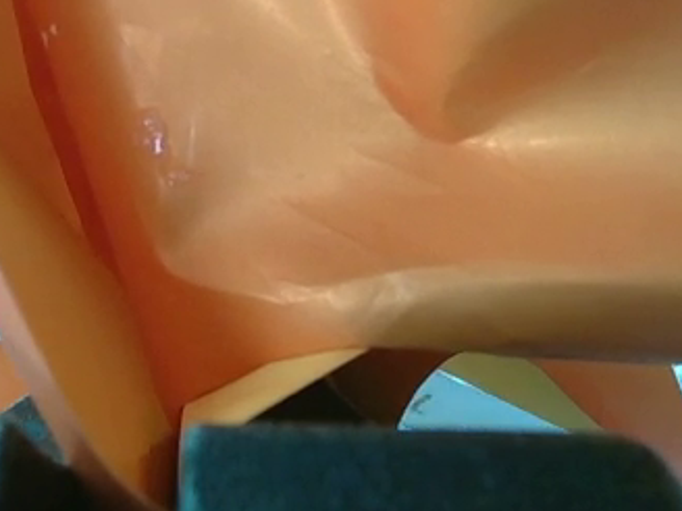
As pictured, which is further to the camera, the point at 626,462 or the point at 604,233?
the point at 604,233

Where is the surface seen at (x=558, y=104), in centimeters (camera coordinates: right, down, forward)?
(2.0, -1.4, 7.9)

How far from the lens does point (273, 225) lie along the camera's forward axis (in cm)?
8.4

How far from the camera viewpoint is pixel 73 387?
0.242 feet

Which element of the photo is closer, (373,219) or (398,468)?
(398,468)

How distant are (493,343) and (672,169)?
0.02 metres

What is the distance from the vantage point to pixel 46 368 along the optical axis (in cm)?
7.3

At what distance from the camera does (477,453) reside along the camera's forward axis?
0.04 m

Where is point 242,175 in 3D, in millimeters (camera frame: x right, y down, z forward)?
(-10, -8, 84)

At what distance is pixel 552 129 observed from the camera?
0.08 metres

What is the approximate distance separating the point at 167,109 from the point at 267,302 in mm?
23

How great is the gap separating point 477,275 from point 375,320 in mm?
11

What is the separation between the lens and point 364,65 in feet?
0.26

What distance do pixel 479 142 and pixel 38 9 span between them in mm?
48

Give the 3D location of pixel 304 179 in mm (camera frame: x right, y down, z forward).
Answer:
(-4, -8, 83)

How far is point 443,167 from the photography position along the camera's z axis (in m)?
0.08

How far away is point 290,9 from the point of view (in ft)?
0.26

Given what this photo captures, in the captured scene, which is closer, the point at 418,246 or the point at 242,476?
the point at 242,476

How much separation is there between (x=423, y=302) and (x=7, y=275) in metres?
0.04

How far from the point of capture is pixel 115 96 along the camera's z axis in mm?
84
